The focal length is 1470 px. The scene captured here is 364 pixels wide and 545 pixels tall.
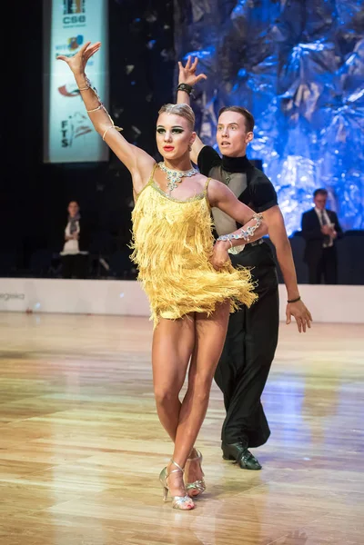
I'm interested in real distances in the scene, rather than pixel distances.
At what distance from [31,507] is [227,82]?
16.0m

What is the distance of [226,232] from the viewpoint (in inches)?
241

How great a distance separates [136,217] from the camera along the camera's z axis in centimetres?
524

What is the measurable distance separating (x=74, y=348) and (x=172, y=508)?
8.04 metres

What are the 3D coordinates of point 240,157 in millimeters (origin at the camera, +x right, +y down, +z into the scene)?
(252, -493, 6321)

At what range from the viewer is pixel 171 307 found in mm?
5129

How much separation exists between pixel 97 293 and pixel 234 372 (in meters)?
13.5

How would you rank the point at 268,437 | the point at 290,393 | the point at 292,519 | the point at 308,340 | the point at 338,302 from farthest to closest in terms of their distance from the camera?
the point at 338,302 → the point at 308,340 → the point at 290,393 → the point at 268,437 → the point at 292,519

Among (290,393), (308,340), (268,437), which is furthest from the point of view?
(308,340)

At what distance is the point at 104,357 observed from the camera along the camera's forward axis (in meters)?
12.1

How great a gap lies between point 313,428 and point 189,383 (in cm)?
241

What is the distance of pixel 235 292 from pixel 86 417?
2887 millimetres

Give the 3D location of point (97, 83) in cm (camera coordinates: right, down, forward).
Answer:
(-120, -270, 2099)

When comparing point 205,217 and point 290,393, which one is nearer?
point 205,217

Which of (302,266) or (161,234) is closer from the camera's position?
(161,234)

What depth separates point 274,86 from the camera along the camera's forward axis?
66.8ft

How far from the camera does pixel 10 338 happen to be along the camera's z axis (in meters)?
14.5

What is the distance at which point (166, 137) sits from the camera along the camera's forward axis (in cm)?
518

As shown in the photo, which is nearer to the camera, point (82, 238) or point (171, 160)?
point (171, 160)

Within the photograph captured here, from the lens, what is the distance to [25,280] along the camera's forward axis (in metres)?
20.4

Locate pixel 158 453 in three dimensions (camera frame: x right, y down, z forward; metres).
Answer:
(-0.10, 0.81, 6.57)

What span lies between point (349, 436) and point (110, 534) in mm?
2825

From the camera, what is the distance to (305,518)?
493 centimetres
